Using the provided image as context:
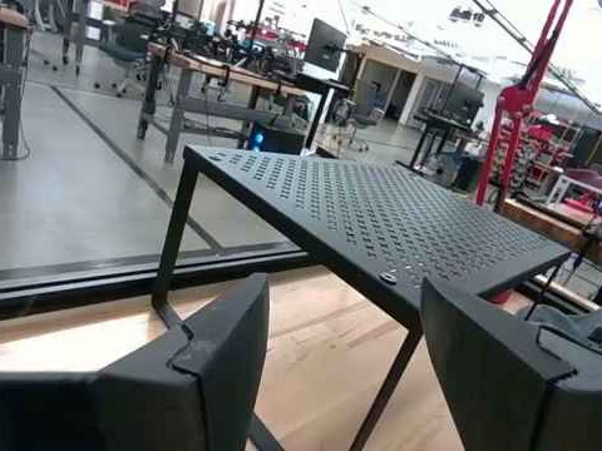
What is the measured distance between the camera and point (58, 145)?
2978 mm

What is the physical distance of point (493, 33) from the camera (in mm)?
3463

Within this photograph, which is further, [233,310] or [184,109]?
[184,109]

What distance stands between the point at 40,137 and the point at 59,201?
43.04 inches

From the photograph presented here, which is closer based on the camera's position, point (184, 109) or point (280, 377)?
point (280, 377)

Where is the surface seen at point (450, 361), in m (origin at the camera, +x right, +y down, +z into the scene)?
(0.033, 0.030, 0.087)

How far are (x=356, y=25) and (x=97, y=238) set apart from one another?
10.587ft

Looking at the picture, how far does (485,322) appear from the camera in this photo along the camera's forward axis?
0.249ft

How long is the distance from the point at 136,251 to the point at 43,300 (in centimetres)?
180.5

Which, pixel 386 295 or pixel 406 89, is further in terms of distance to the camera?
pixel 406 89

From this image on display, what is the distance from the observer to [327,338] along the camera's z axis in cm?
39.1

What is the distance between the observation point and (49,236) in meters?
1.922

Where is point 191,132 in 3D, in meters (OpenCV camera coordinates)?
(-0.989, -0.843, 3.688)

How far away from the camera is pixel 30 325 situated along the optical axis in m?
0.309

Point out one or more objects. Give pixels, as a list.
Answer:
- black stand [406, 226]

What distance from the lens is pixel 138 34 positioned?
3585 mm

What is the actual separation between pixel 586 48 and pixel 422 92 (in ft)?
4.594

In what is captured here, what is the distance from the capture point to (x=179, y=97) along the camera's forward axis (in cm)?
325.7
